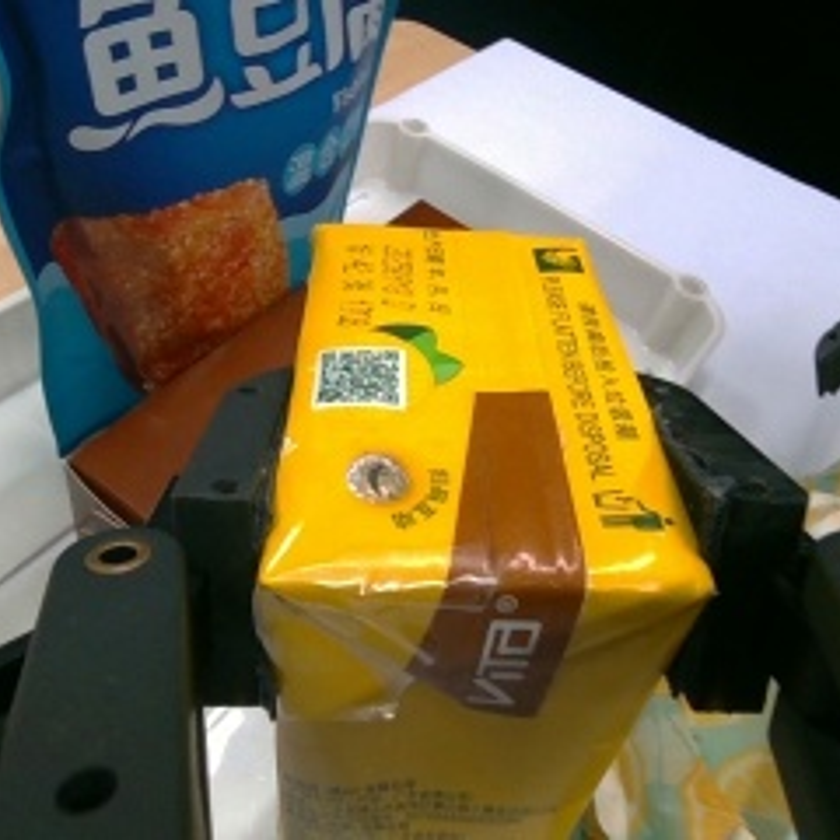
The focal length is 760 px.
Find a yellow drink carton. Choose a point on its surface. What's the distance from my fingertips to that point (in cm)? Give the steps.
Where the fingertips would meet: at (441, 434), depth ≈ 11.2 cm
Yellow drink carton: at (474, 505), depth ≈ 7.6 cm
Forward = object depth - fingertip depth = 7.6 - 11.2 = -3.6 cm
Right of the fingertips ≈ 0.0 cm
Down from the fingertips ≈ 0.7 cm
Distance = √(forward² + right² + down²) = √((-3.6)² + 0.0² + 0.7²) = 3.7 cm
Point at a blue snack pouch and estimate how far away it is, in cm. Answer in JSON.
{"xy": [159, 159], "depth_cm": 20.1}
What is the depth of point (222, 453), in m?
0.08
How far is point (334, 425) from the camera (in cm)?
8.3
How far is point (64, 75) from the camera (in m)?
0.17
